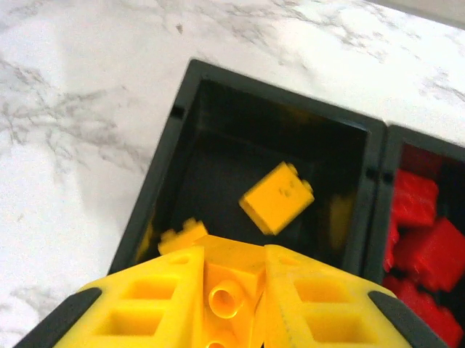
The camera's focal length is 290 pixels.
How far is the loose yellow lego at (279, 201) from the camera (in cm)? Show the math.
Actual span ≈ 3.5 cm
Opposite edges: (261, 179), (294, 218)
Apparent span = √((294 − 261)² + (218 − 179)²) = 51 px
Depth = focal length × actual span / apparent span = 290 × 3.5 / 51 = 19.9 cm
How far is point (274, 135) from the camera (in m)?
0.204
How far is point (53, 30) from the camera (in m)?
0.242
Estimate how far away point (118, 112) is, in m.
0.231
